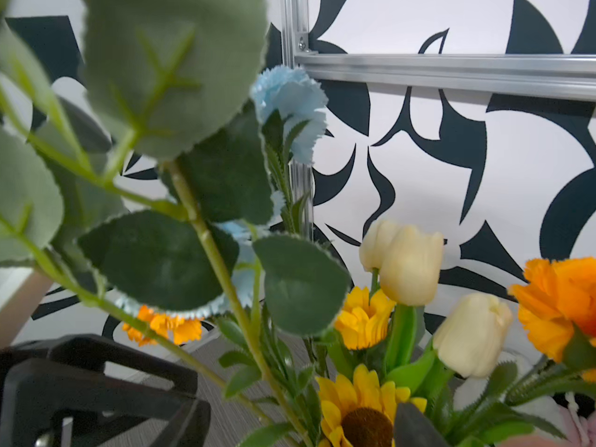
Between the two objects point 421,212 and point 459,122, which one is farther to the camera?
point 421,212

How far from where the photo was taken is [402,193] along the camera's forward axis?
0.480 m

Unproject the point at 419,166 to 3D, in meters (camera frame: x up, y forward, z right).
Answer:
(0.075, 0.443, 0.175)

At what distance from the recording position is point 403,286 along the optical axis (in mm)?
172

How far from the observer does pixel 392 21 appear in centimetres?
40.9

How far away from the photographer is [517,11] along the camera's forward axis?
0.995 feet

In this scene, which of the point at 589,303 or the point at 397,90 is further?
the point at 397,90

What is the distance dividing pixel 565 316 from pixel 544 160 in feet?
0.881

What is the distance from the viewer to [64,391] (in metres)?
0.120

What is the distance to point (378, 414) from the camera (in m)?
0.185

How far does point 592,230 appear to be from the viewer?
0.306 m

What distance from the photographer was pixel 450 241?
0.442 m

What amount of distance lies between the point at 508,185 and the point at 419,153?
121 mm

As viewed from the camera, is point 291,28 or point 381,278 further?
point 291,28

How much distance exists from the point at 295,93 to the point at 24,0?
1.226 ft

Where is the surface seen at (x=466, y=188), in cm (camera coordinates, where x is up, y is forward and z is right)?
(4.2, 39.9, 21.9)

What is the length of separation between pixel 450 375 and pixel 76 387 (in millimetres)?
179

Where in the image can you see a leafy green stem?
(216,270)

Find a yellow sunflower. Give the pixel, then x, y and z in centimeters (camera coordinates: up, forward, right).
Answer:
[362, 428], at (-11.5, 18.2, 3.9)
